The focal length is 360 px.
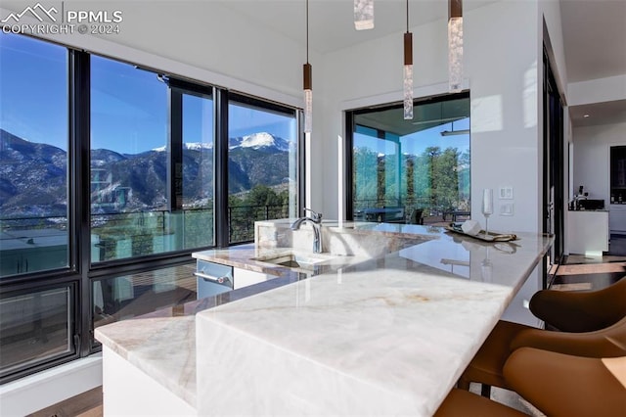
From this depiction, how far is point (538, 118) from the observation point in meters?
2.99

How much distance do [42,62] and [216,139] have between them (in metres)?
1.39

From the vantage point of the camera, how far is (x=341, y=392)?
47 cm

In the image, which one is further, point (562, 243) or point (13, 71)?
point (562, 243)

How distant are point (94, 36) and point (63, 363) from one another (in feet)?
7.31

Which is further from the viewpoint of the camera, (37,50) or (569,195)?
(569,195)

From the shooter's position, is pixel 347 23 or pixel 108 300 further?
pixel 347 23

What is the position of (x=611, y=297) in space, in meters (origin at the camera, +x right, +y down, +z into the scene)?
(1.17, 0.35, 1.41)

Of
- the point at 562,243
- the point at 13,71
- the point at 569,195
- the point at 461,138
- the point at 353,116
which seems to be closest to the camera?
the point at 13,71

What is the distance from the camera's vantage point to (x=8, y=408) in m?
2.14

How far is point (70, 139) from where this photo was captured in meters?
2.47

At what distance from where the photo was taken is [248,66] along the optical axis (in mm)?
3631

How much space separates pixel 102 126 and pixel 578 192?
34.6ft

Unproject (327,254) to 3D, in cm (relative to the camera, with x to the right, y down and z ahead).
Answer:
(9, 30, 237)

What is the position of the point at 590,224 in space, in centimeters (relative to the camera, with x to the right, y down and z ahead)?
(495, 29, 644)

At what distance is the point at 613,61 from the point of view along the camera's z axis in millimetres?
5512

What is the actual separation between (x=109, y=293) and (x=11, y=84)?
1.51 meters

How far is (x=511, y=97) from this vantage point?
123 inches

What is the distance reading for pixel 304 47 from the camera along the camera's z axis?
426cm

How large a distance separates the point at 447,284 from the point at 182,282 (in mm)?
2719

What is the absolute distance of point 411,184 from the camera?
13.1 feet

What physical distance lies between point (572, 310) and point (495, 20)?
2.79 meters

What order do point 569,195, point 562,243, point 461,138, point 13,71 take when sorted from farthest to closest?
point 569,195, point 562,243, point 461,138, point 13,71
